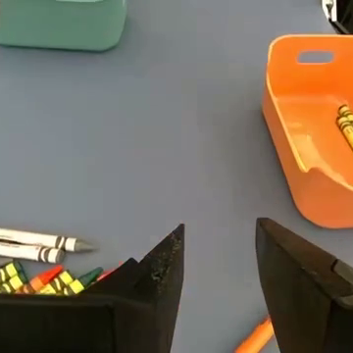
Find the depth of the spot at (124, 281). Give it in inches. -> roughly 2.5 in
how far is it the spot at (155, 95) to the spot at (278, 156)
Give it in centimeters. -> roughly 12.3 cm
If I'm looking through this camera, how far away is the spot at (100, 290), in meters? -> roughly 0.060 m
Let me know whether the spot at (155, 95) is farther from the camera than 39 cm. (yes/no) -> no
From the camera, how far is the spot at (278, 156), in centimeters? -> roughly 25.7 cm
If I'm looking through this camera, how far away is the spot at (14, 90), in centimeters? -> roughly 28.8 cm
